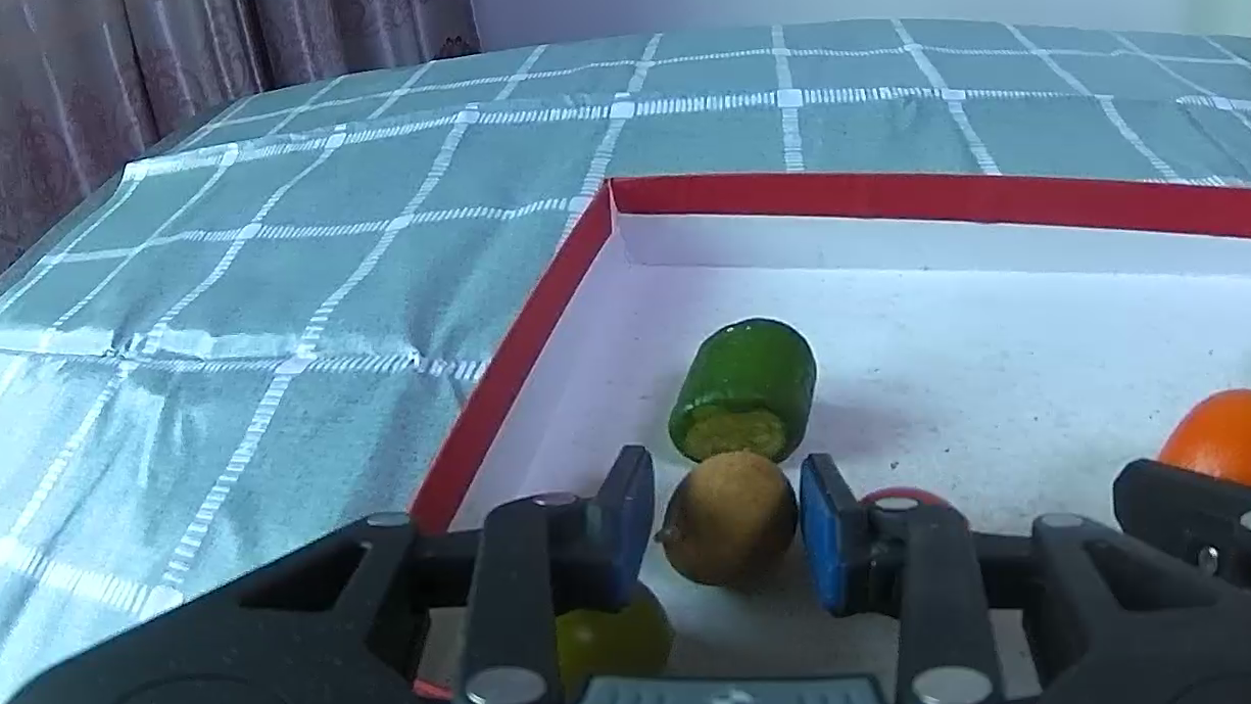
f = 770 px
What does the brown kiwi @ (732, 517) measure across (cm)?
2.4cm.
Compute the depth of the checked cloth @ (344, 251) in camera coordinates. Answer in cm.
30.5cm.
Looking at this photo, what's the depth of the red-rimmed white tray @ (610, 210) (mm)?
264mm.
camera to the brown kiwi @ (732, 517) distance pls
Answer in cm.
13.8cm.
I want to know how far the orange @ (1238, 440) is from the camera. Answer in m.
0.128m.
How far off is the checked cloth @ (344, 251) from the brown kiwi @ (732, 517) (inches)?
9.7in.
